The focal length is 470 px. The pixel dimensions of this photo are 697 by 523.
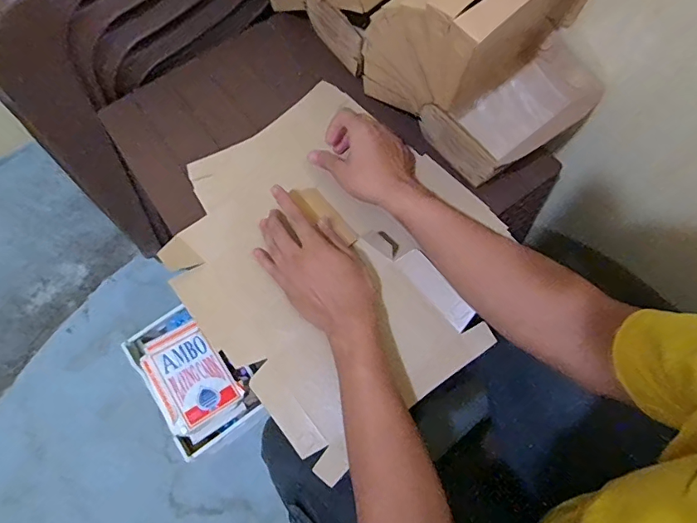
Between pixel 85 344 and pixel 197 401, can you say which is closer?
pixel 197 401

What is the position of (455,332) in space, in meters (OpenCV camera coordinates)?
(0.118, 0.078, 0.513)

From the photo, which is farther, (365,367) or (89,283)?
(89,283)

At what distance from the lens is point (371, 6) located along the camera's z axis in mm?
531

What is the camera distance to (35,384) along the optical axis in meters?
1.076

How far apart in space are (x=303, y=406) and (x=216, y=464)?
2.164 feet

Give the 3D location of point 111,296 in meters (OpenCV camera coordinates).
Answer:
(-0.593, 0.088, 1.171)

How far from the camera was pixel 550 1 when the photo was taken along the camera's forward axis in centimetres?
51.9

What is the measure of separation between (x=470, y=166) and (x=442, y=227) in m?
0.100

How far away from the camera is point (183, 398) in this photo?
95.1 centimetres

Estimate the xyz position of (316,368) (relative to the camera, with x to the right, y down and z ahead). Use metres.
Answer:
(-0.034, 0.115, 0.504)

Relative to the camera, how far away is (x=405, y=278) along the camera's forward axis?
1.770 feet

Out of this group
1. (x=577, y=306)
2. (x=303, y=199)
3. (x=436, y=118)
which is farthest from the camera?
(x=303, y=199)

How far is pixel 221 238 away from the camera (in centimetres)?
55.9

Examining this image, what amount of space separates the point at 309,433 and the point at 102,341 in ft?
2.717

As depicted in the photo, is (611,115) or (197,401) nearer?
(611,115)

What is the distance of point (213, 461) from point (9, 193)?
35.66 inches

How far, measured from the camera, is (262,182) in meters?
0.593

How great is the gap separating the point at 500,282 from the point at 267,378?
25.9cm

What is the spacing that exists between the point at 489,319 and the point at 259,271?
262mm

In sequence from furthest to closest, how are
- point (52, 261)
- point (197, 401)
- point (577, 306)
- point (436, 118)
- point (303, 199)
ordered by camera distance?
point (52, 261) > point (197, 401) > point (303, 199) > point (436, 118) > point (577, 306)

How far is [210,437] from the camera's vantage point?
3.197 ft

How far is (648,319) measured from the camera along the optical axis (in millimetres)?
370
